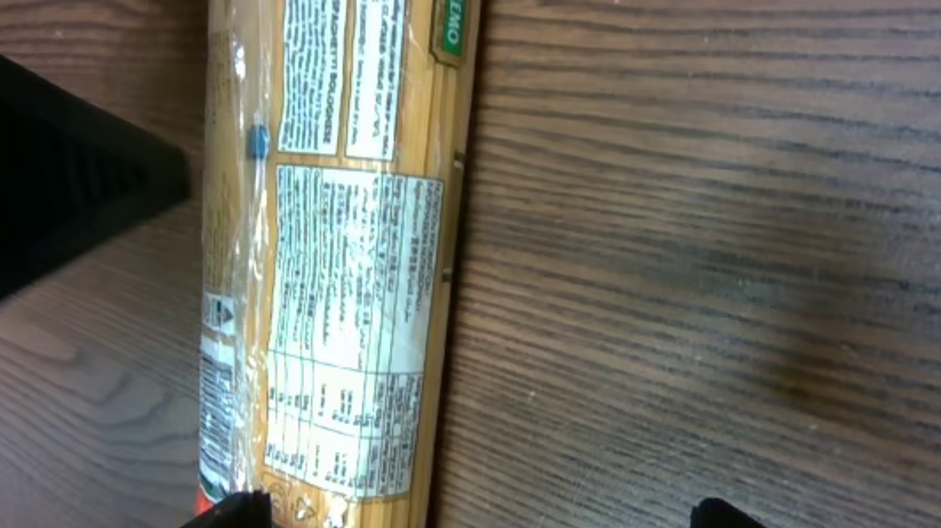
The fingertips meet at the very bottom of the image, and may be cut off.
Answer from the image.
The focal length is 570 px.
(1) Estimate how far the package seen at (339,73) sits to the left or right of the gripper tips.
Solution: left by 3.4 cm
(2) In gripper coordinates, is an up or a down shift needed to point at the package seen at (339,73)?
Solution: up
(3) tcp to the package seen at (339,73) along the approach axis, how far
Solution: ~7.2 cm
